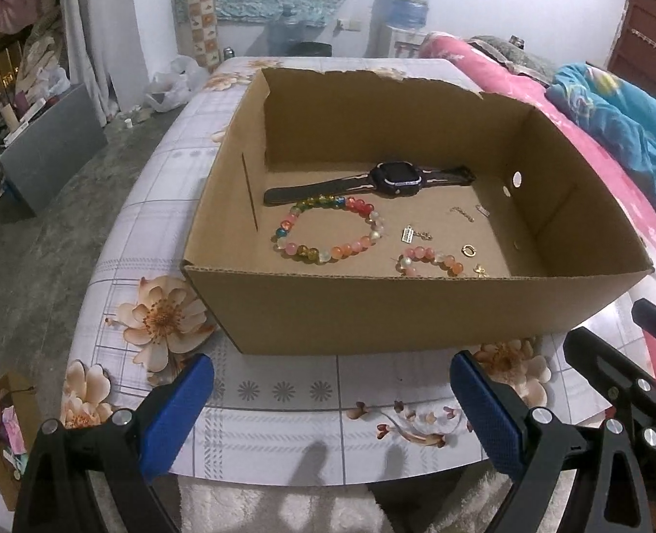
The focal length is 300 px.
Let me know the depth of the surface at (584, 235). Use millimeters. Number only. 193
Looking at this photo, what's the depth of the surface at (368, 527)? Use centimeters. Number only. 20.5
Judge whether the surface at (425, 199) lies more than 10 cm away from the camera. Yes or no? yes
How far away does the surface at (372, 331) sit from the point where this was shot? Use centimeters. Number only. 15.7
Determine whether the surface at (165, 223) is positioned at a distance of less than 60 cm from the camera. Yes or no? yes
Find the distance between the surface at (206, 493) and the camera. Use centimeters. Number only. 16.9
